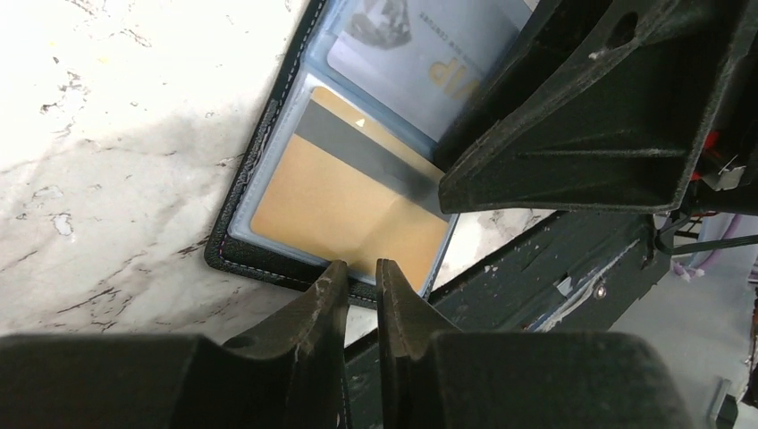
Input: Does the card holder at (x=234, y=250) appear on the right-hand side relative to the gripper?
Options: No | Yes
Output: No
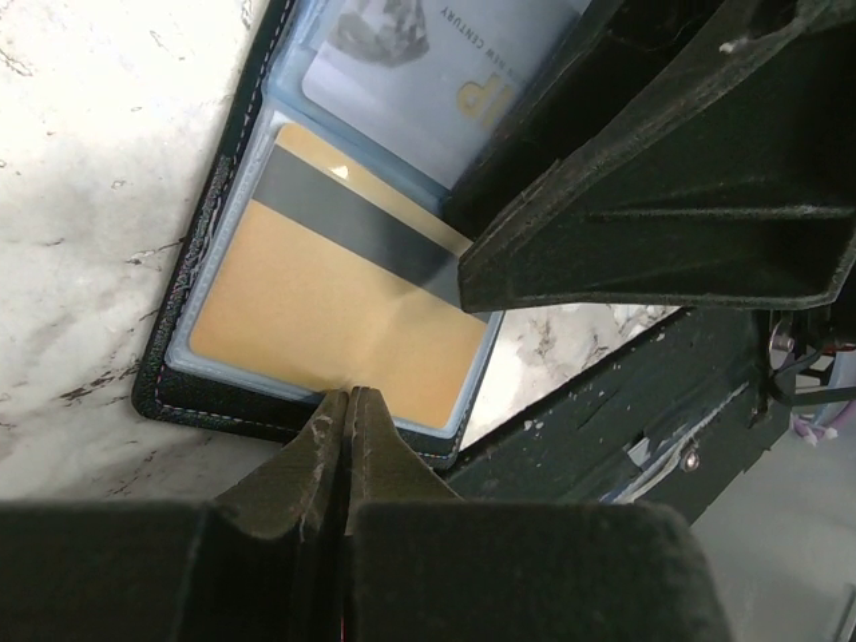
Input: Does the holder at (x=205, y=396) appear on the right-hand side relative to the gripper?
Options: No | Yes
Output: No
